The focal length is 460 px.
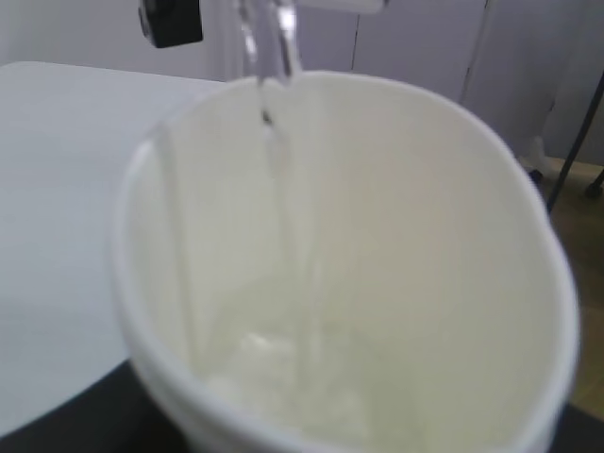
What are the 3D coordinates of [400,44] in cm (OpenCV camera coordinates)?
(33.5, -56.5, 158.5)

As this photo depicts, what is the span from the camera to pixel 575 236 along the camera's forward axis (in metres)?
1.699

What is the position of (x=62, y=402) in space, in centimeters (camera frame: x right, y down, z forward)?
(-11.5, 9.2, 22.6)

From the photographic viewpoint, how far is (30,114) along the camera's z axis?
488 mm

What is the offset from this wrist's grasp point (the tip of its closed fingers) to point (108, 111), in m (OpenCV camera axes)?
(-0.211, -0.139, 0.383)

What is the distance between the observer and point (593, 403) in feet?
3.684

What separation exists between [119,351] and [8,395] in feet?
0.174

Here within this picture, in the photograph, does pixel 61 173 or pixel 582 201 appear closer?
pixel 61 173

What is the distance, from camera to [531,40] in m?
1.632

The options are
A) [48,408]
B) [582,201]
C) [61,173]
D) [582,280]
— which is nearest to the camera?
[48,408]

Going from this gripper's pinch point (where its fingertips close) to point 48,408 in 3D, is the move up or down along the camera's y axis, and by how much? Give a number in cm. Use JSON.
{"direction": "down", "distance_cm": 6.3}

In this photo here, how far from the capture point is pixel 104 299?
282 millimetres

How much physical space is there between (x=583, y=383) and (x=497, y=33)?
112.4cm

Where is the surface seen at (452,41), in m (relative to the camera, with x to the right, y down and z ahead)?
(0.510, -0.577, 1.586)

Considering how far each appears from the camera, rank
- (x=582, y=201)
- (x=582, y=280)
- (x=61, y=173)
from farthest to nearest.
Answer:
1. (x=582, y=201)
2. (x=582, y=280)
3. (x=61, y=173)

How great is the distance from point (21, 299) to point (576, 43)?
1.906 meters

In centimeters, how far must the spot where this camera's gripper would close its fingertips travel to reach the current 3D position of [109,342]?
17.9

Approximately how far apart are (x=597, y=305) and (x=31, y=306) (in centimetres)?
156.1

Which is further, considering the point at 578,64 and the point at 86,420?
the point at 578,64

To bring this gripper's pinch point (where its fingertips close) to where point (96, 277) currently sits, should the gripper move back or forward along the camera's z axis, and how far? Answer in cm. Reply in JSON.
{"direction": "forward", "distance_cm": 17.6}

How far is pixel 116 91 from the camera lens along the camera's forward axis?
21.74 inches

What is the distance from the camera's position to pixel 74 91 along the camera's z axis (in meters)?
0.546

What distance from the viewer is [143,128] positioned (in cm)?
47.3

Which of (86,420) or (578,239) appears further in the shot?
(578,239)

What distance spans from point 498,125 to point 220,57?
3.763ft

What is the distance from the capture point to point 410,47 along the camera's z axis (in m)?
1.593

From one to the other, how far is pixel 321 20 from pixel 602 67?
3.518 ft
